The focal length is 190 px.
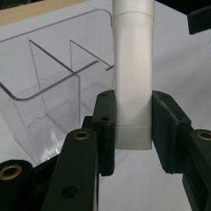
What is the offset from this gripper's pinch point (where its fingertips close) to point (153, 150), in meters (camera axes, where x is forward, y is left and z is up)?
(0.099, -0.035, -0.048)

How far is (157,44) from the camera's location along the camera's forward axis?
35.6 centimetres

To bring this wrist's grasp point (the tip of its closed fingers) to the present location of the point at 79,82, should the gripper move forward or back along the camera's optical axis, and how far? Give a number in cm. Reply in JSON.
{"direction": "forward", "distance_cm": 2.7}

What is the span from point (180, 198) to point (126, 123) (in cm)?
13.0

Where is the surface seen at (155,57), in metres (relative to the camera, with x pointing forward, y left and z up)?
(0.327, -0.089, 0.084)

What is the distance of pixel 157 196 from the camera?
0.585 ft

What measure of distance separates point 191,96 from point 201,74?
0.215 ft

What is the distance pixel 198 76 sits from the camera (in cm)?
30.6

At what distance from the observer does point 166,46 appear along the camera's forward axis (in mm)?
354

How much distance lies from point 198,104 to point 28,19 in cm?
33.0

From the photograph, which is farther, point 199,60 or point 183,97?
point 199,60

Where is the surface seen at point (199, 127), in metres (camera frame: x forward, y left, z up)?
(0.236, -0.120, -0.029)

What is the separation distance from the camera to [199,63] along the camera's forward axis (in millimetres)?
330

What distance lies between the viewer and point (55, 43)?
0.179m

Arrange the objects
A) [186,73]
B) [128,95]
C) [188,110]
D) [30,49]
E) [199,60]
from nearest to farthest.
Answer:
[128,95] < [30,49] < [188,110] < [186,73] < [199,60]

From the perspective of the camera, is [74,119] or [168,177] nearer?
[74,119]

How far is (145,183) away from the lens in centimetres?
18.6

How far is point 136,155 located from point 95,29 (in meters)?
0.142

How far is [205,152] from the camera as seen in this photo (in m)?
0.057

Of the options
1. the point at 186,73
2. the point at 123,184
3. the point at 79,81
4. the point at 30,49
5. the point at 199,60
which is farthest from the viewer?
the point at 199,60

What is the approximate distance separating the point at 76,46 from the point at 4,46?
0.215ft

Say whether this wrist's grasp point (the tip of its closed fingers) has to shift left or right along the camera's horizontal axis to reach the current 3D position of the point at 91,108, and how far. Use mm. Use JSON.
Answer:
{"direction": "left", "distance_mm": 30}

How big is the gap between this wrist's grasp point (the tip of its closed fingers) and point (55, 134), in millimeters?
77

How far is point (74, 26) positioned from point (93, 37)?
1.20 inches

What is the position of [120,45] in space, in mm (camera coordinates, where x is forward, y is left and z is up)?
(92, -7, 29)

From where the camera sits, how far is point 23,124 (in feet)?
0.421
